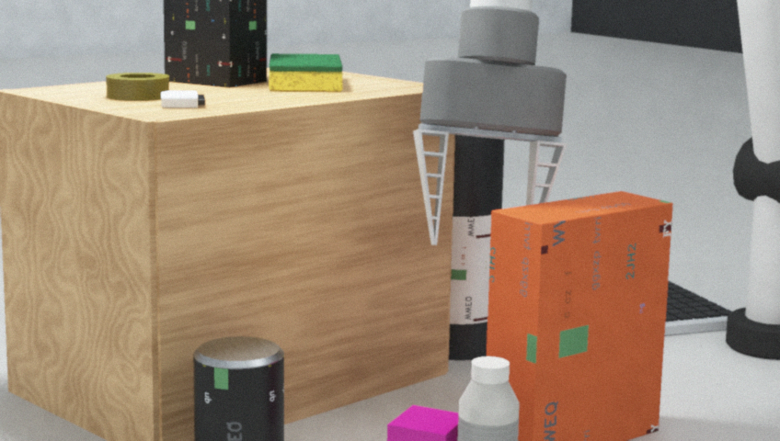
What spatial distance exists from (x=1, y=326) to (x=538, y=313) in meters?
0.688

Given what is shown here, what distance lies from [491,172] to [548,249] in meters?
0.300

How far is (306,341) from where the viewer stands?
1289 mm

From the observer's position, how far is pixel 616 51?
4.728m

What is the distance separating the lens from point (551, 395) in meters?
1.192

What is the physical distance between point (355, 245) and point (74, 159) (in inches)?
10.65

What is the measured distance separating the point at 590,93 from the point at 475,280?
2266 mm

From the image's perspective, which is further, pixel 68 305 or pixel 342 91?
pixel 342 91

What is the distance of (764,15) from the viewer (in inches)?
55.41

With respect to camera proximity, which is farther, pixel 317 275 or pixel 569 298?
pixel 317 275

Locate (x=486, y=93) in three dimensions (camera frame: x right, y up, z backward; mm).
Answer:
(84, 111, -1222)

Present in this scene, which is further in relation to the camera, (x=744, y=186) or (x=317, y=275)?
(x=744, y=186)

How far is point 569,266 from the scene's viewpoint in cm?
117.6

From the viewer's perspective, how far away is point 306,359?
129.3cm

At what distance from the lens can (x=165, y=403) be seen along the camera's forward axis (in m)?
1.186

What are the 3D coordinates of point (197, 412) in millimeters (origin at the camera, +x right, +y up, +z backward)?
(-157, -157, -1144)

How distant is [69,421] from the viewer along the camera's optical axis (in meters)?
1.285
